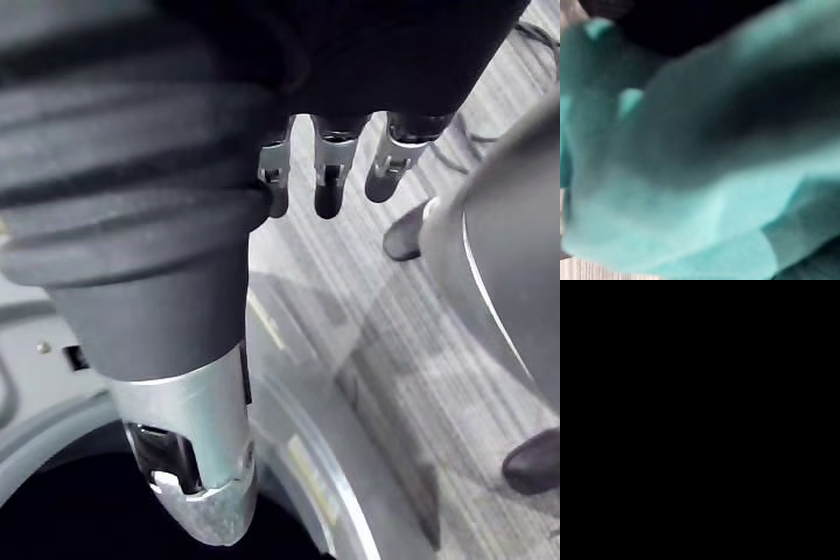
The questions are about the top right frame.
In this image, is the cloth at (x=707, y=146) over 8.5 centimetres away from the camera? no
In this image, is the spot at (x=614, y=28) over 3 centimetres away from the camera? yes
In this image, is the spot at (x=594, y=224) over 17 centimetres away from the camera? no
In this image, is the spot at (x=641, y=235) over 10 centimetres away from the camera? no
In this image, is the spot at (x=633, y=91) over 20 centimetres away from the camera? no
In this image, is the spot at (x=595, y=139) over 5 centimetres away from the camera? yes
